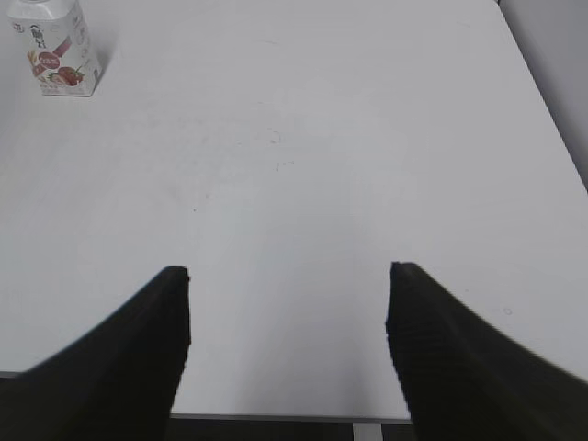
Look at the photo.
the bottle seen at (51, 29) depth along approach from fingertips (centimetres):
37.4
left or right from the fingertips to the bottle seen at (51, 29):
left
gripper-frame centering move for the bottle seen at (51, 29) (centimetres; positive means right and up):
[-22.3, 4.5]
